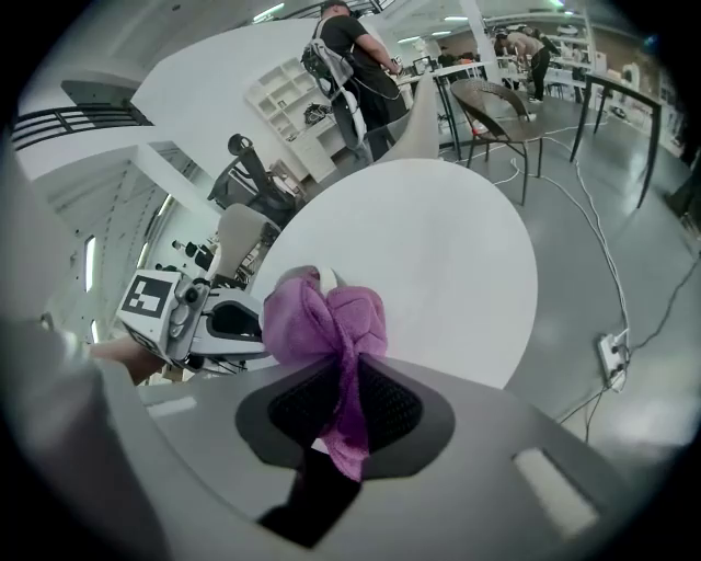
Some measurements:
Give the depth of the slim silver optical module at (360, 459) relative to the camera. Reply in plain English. No slim silver optical module in view, so I can't say.
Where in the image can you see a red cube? I can't answer that: there isn't a red cube in the photo.
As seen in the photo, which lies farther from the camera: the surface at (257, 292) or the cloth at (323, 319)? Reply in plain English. Depth comparison of the surface at (257, 292) and the cloth at (323, 319): the farther is the surface at (257, 292).
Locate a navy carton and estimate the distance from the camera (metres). I don't see the navy carton anywhere in the frame.
